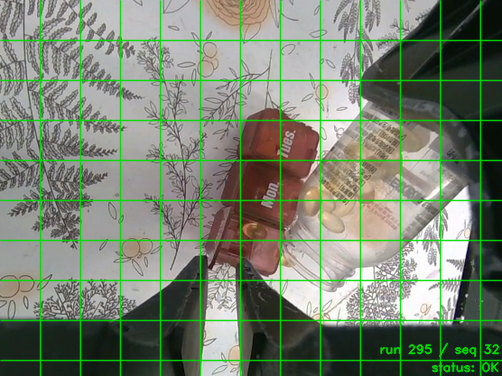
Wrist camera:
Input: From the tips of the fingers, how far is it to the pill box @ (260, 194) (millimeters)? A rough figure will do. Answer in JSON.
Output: {"answer_mm": 51}
